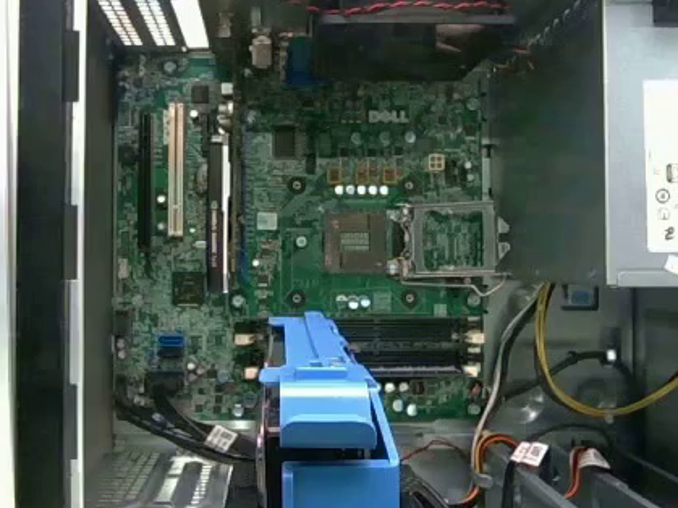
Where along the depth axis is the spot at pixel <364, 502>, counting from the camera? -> Maybe 11.8 cm.
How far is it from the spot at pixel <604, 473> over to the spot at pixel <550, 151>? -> It comes to 18.6 cm.
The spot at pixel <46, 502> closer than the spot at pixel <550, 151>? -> Yes.
